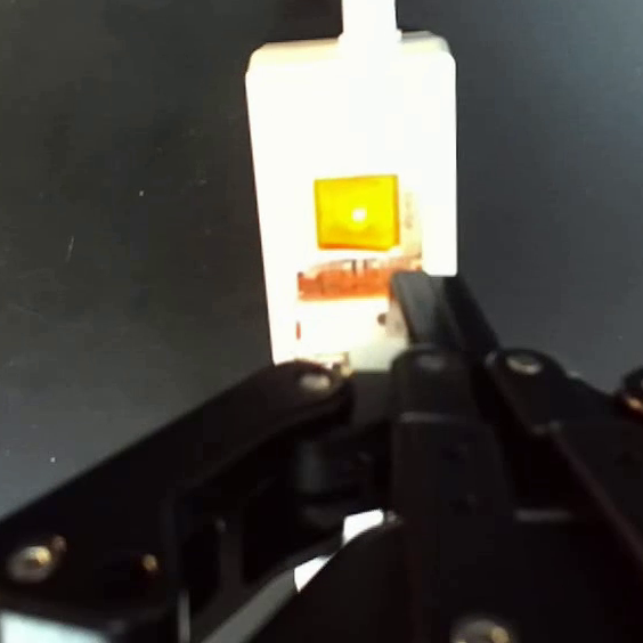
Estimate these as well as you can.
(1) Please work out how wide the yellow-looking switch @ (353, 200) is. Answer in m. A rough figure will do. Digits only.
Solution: 0.02
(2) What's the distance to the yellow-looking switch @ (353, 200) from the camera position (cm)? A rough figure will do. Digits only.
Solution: 20
